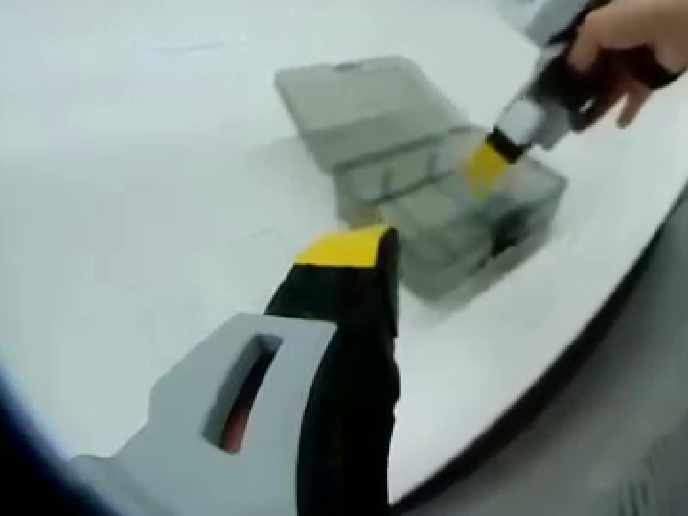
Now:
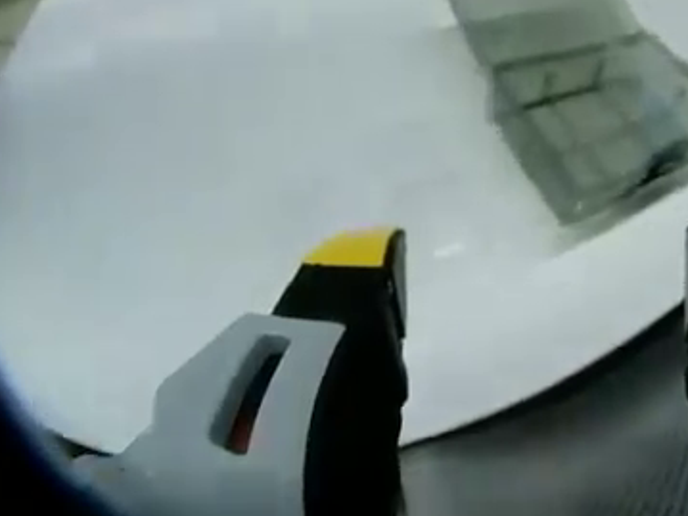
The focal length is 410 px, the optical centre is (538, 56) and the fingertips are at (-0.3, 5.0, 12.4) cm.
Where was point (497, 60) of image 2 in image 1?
[337, 161]
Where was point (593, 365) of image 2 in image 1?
[499, 422]
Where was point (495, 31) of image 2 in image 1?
[333, 136]
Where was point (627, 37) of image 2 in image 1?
[455, 128]
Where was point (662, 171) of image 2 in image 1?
[508, 241]
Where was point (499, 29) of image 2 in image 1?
[336, 134]
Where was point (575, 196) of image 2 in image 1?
[431, 276]
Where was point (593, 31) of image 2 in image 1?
[422, 127]
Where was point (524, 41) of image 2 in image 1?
[360, 141]
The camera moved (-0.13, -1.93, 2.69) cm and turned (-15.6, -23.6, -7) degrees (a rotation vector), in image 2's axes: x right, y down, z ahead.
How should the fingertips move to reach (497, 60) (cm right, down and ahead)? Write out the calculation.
Match in image 1: (337, 161)
Lens distortion: too large to triangulate
Depth by eye ≈ 30.9 cm
Right of the camera = (x − centre x) × depth / focal length = (497 − 538) × 30.9 / 410 = -3.1 cm
Down from the camera = (y − centre y) × depth / focal length = (60 − 56) × 30.9 / 410 = 0.3 cm
From the fingertips = (right, down, depth) − fingertips = (-3.1, 0.3, 30.9) − (-0.3, 5.0, 12.4) = (-2.8, -4.7, 18.5) cm
Is that point where the fingertips would close? no
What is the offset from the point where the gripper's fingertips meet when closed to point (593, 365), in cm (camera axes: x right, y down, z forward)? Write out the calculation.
Match in image 1: (499, 422)
Lens distortion: too large to triangulate
Depth by eye ≈ 18.1 cm
Right of the camera ≈ 3.1 cm
Down from the camera ≈ 17.5 cm
From the fingertips = (right, down, depth) − fingertips = (3.1, 17.5, 18.1) − (-0.3, 5.0, 12.4) = (3.4, 12.5, 5.7) cm
Is that point where the fingertips would close? no
